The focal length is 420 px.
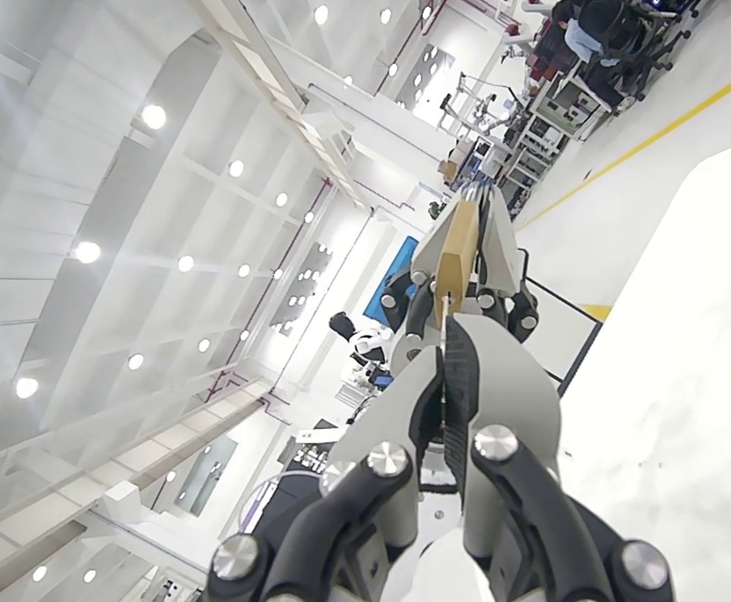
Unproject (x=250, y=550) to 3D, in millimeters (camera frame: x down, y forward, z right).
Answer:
(42, 69, -20)

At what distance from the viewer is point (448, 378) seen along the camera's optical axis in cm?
10.5

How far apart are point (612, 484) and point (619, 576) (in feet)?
1.17

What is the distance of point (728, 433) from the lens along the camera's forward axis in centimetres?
24.8

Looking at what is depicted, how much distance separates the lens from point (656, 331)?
397 millimetres

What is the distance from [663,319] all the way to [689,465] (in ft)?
0.58

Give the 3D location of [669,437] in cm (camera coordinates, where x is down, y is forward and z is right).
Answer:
(10.8, 30.2, 24.7)

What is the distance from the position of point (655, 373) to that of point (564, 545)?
387mm

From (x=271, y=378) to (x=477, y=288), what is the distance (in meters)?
6.40

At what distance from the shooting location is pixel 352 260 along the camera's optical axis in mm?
6366

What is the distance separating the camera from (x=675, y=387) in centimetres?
32.7

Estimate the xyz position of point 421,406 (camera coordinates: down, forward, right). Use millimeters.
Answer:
(25, 98, 13)

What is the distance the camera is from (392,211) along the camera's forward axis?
6.35m

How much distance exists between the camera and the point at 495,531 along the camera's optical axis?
78 mm

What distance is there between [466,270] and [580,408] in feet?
1.26

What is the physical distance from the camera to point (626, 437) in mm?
357

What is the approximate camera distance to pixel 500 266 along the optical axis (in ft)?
0.65
